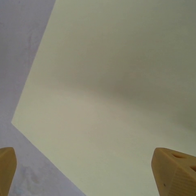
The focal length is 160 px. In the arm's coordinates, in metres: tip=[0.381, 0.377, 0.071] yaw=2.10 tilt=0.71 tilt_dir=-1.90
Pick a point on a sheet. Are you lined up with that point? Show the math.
Sheet: at (116, 81)
Going straight down, the gripper lands at: (114, 138)
Error right in the image ≈ 0.002 m
Error up in the image ≈ 0.050 m
Image right, in the arm's axes = (cos(yaw), sin(yaw)) = (cos(2.10), sin(2.10)) = (-0.505, 0.863)
Image up, in the arm's axes = (-sin(yaw), cos(yaw)) = (-0.863, -0.505)
Move = error right × image right + error up × image up = 0.002 × (-0.505, 0.863) + 0.050 × (-0.863, -0.505) = (-0.044, -0.024) m
Target = tip + move = (0.381, 0.377) + (-0.044, -0.024) = (0.337, 0.353) m
Length of the move = √((-0.044)² + (-0.024)²) = 0.050 m
Lined up (within 0.02 m)? 0.050 ≥ 0.02, so no
